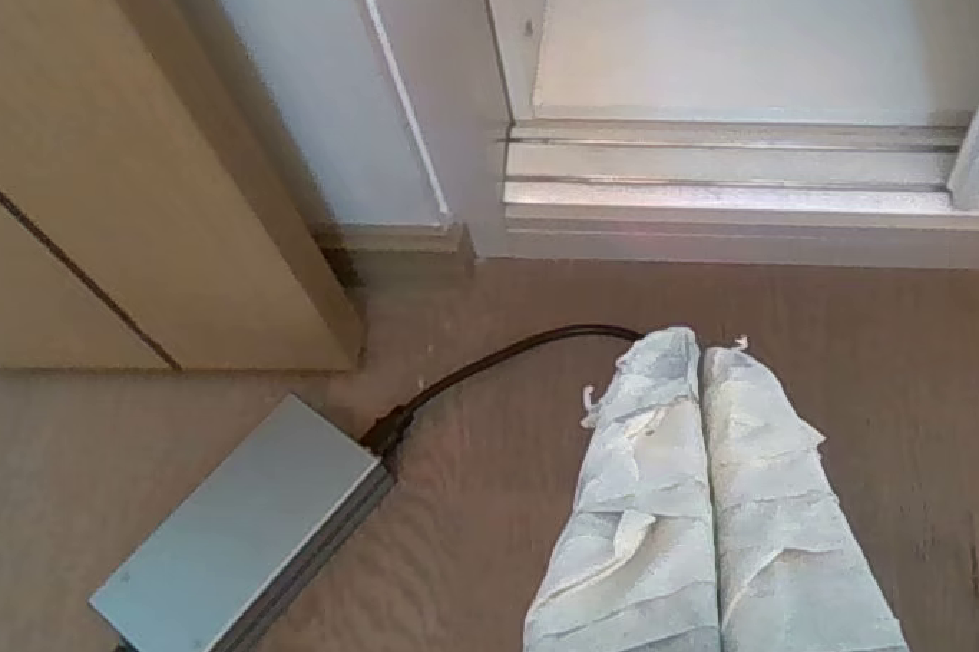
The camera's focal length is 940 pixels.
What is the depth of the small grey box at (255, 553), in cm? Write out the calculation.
Physical span ≈ 10.9 cm
Edge pixels: (191, 494), (297, 592)
Span in the image = √((297 - 191)² + (592 - 494)²) = 144 px
Distance from the camera = focal length × physical span / span in the image = 940 × 10.9 / 144 = 71.2 cm
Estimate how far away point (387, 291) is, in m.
0.841
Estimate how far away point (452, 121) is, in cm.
68.4
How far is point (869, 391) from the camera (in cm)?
78.4
